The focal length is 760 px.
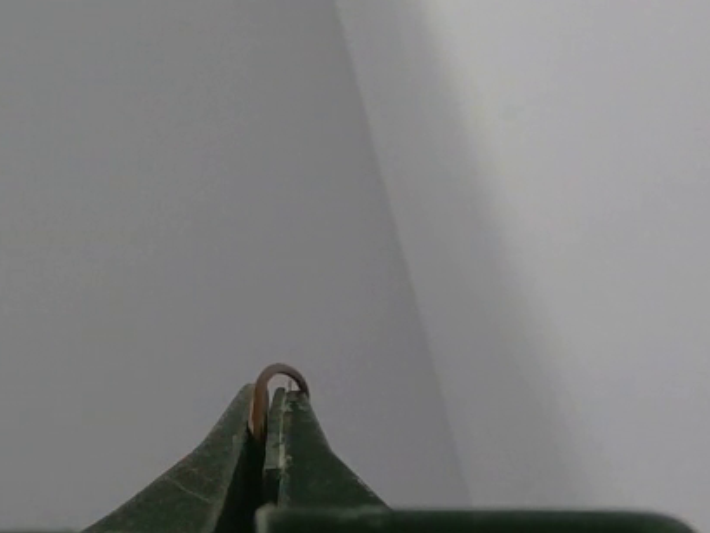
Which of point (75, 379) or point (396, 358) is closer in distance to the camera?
point (75, 379)

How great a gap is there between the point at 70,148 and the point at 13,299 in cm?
12.9

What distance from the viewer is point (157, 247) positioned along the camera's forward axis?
2.073 feet

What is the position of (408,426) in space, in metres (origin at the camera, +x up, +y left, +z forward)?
(-0.163, -0.054, 0.765)

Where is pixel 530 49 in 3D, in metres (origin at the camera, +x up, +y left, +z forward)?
(0.137, -0.110, 0.494)

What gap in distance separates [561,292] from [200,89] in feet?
1.135

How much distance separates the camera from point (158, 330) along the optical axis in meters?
0.633

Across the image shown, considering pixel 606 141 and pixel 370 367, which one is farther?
pixel 370 367

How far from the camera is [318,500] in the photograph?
0.084 m

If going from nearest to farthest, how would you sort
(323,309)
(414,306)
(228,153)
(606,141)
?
(606,141)
(228,153)
(323,309)
(414,306)

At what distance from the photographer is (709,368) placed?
42.0 centimetres

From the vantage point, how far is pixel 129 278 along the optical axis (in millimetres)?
620

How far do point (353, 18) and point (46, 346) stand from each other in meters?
0.396

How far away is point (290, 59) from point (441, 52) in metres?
0.165

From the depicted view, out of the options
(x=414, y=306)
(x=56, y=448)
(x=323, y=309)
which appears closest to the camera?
(x=56, y=448)

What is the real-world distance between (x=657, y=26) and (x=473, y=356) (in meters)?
0.348

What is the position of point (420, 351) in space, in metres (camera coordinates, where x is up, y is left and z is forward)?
(-0.087, -0.066, 0.771)

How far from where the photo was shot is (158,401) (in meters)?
0.633

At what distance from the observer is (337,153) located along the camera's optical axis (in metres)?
0.720

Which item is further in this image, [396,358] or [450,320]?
[396,358]

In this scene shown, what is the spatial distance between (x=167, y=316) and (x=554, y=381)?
319mm

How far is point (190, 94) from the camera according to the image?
645 millimetres

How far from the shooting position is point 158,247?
2.077ft
